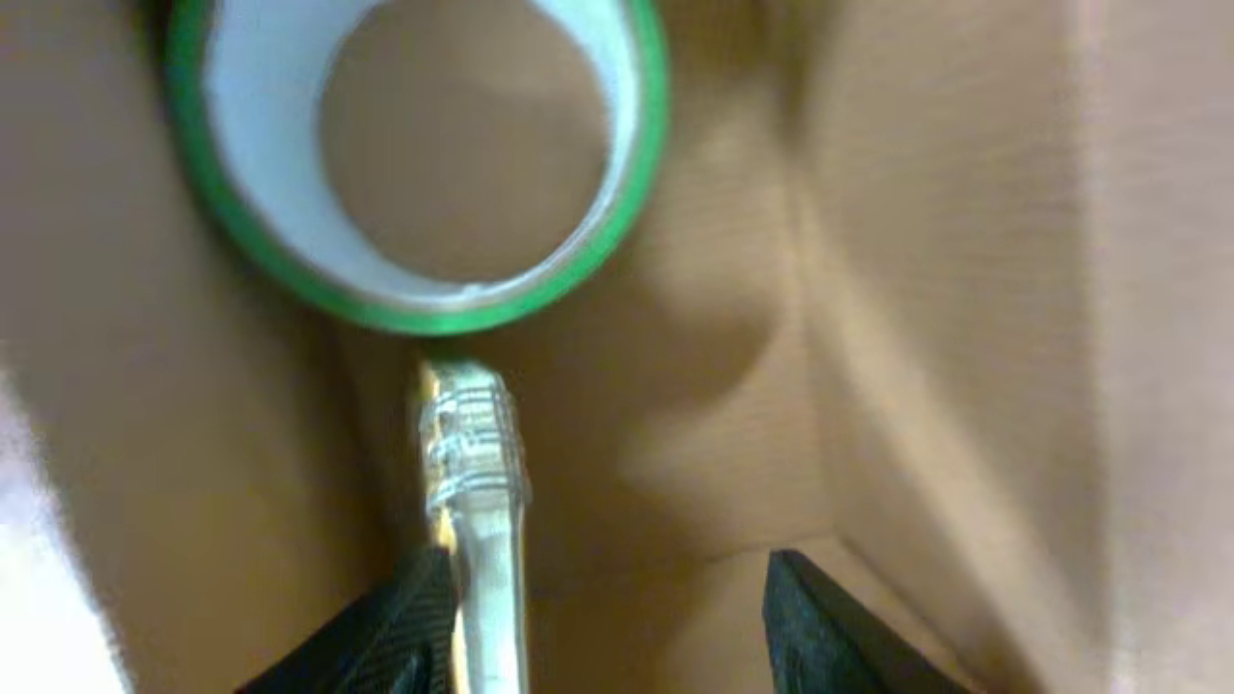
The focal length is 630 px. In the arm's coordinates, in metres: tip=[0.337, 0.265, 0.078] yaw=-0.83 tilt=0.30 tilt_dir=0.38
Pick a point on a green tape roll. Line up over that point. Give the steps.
Green tape roll: pixel (417, 157)
Spot straight below the gripper: (579, 419)
Error right in the picture ≈ -0.044 m
Error up in the picture ≈ 0.072 m
Picture right, in the arm's axes = (cos(yaw), sin(yaw)) = (cos(-0.83), sin(-0.83)) = (0.675, -0.738)
Picture up, in the arm's axes = (-sin(yaw), cos(yaw)) = (0.738, 0.675)
Move = error right × picture right + error up × picture up = -0.044 × (0.675, -0.738) + 0.072 × (0.738, 0.675) = (0.023, 0.081) m
Goal = tip + move = (0.337, 0.265) + (0.023, 0.081) = (0.360, 0.346) m
Length of the move = √(0.023² + 0.081²) = 0.084 m
Already lined up (within 0.02 m)? 0.084 ≥ 0.02, so no
